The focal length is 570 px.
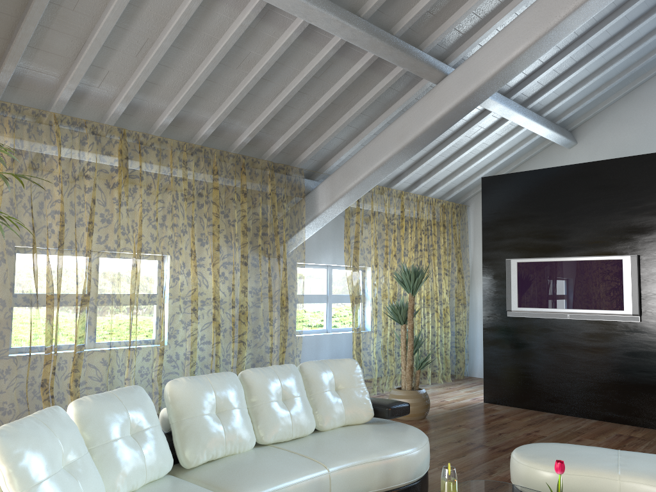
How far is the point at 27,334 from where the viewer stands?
8850 millimetres

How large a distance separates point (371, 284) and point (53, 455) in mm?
10316

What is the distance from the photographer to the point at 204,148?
10.4 meters

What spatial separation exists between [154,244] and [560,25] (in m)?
7.15

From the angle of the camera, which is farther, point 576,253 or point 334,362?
point 576,253

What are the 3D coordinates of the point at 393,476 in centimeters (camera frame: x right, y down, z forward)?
(36, 126, 311)

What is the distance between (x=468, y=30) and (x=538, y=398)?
12.5 ft

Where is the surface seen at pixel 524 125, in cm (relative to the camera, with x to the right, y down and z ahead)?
(230, -140, 664)

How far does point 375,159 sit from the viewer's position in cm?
574

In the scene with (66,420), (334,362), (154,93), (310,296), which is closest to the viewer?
(66,420)

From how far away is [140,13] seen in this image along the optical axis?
3908 millimetres

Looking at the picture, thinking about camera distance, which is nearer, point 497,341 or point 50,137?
point 497,341

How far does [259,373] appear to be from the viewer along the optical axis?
3.28 metres

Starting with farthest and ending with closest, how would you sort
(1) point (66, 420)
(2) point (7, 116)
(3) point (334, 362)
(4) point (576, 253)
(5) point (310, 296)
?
(2) point (7, 116)
(5) point (310, 296)
(4) point (576, 253)
(3) point (334, 362)
(1) point (66, 420)

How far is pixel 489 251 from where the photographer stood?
6551mm

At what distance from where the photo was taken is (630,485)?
283cm

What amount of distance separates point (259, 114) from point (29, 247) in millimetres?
5837

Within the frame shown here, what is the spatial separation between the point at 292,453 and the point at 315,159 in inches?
154

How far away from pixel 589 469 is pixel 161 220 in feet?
28.1

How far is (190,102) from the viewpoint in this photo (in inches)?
191

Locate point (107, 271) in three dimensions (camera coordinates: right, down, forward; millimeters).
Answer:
(-3680, 433, 9473)

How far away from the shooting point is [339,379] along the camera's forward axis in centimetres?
369

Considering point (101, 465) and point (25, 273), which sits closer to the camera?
point (101, 465)
